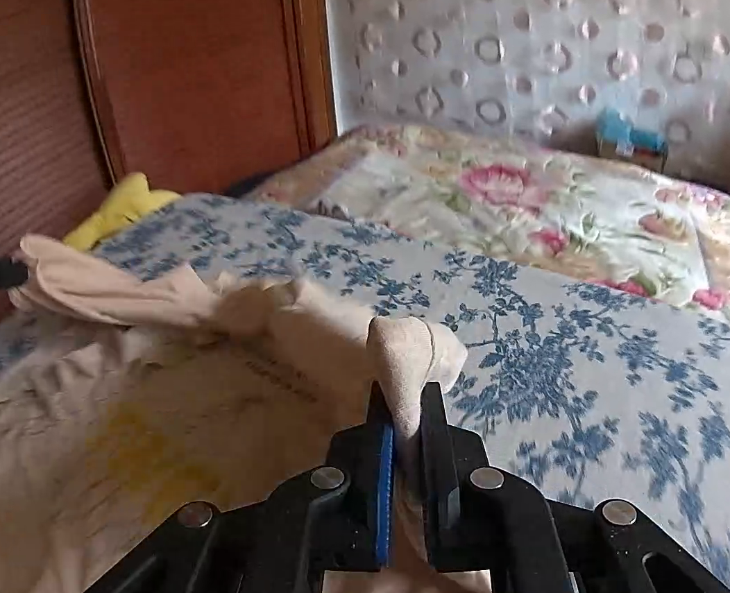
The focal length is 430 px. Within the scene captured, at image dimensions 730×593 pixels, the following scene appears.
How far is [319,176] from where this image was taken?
1029 mm

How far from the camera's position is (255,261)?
0.30 metres

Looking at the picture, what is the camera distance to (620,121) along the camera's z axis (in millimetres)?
1479

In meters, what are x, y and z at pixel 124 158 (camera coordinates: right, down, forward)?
(-0.524, -0.290, 0.793)

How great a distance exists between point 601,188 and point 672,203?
200 mm

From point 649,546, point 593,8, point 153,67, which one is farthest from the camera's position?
point 593,8

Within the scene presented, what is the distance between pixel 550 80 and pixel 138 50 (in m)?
1.63

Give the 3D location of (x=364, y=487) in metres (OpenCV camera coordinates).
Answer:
(-0.001, 0.035, 0.073)

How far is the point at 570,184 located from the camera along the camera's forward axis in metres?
1.00

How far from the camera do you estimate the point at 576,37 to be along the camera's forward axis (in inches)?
56.43

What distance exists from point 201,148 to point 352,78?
4.490 feet

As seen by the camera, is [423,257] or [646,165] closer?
[423,257]

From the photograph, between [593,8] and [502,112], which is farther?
[502,112]

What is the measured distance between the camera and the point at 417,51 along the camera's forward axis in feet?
5.96

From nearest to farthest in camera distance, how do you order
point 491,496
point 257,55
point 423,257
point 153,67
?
point 491,496 → point 423,257 → point 153,67 → point 257,55

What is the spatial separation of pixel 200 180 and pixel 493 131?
1412mm

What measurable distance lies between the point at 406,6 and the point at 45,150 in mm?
1721

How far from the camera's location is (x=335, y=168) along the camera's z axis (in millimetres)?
1086

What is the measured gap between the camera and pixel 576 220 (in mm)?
839

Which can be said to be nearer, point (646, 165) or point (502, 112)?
point (646, 165)

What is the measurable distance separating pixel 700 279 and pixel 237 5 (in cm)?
123.9

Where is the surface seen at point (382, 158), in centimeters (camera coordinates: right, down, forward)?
(4.4, -39.1, 118.2)

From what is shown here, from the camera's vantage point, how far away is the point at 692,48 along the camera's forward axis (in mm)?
1181
